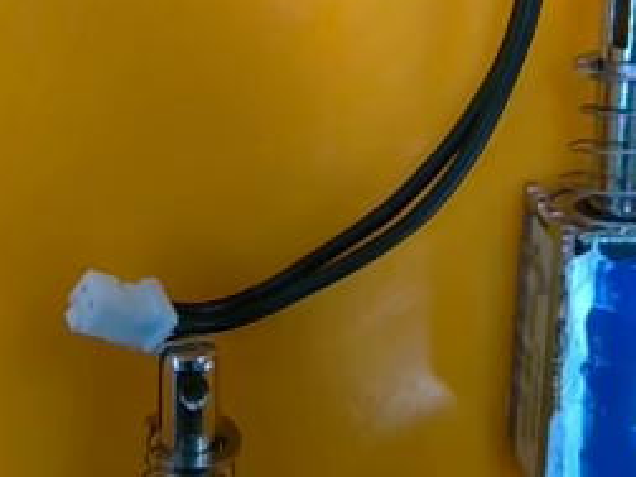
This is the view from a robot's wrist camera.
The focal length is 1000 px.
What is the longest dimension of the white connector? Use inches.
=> 0.4 inches
